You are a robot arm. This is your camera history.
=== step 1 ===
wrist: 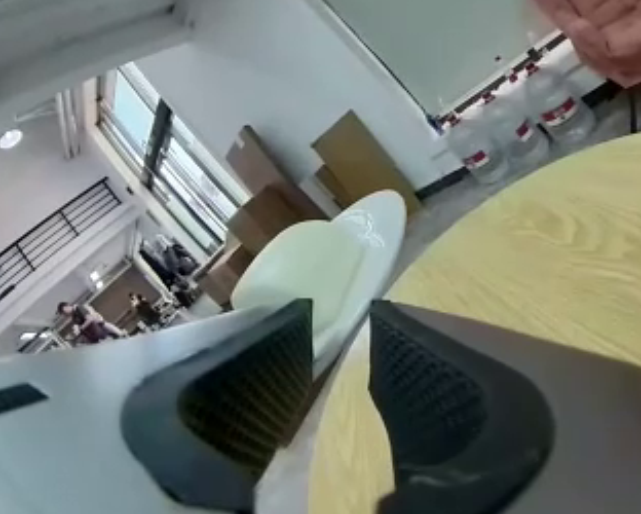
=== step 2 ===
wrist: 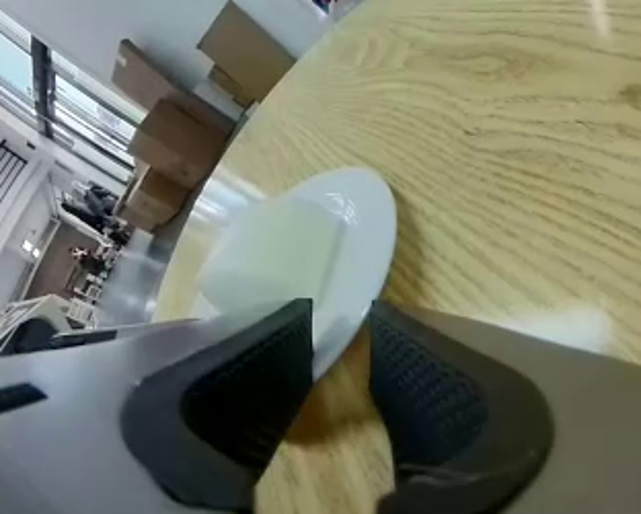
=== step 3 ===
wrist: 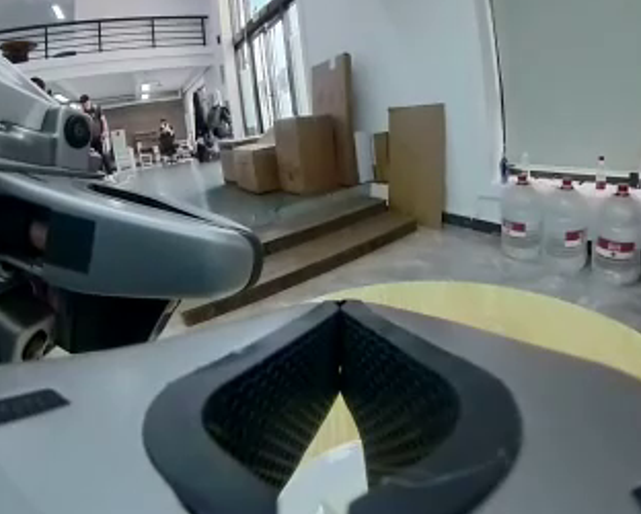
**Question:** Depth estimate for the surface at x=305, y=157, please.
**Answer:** 2.59m.

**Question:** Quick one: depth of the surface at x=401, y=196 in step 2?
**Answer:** 0.14m.

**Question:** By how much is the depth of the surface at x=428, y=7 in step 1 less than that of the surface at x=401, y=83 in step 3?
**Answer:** 0.72m.

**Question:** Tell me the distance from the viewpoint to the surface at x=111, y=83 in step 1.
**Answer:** 4.35m.

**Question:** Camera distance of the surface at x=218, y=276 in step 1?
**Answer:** 3.19m.

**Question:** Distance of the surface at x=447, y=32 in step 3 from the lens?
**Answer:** 1.67m.

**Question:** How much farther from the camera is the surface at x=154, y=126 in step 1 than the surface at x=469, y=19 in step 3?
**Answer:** 2.81m.

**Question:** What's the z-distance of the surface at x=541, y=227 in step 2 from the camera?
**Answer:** 0.09m.

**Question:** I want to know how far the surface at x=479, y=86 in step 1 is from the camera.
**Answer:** 1.66m.

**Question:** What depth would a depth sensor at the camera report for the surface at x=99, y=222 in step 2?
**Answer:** 5.65m.

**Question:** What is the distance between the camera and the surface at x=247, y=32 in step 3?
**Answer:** 4.67m.

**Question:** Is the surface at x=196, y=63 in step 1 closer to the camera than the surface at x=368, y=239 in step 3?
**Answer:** No.

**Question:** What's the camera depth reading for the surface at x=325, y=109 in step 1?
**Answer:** 2.29m.

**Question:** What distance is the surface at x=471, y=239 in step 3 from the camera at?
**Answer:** 2.06m.

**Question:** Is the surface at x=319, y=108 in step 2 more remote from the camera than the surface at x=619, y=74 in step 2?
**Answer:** Yes.

